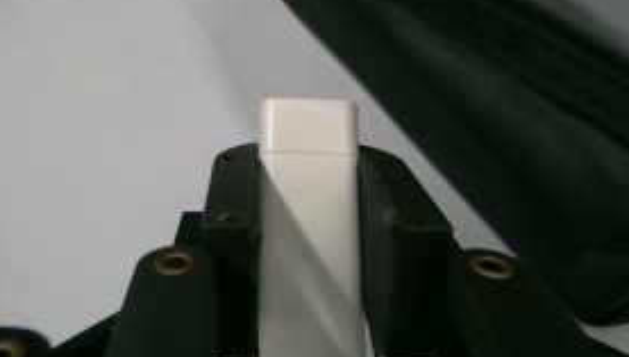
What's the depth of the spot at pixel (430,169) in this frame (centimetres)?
17.1
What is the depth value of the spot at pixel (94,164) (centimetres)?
18.6
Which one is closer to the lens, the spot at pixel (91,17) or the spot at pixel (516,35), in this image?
spot at pixel (516,35)
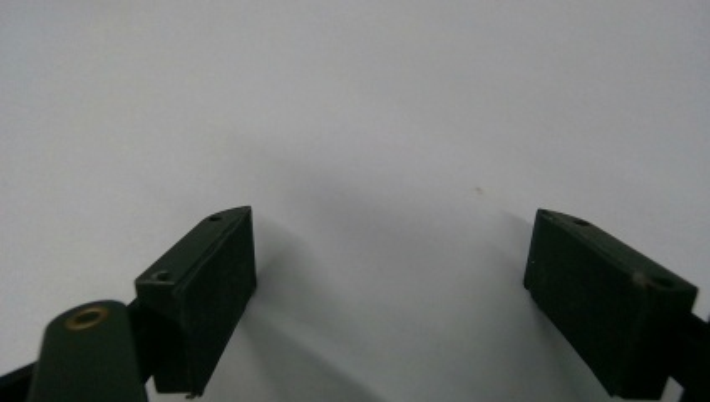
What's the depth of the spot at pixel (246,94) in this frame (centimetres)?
13.8
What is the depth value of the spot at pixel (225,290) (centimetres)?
7.3
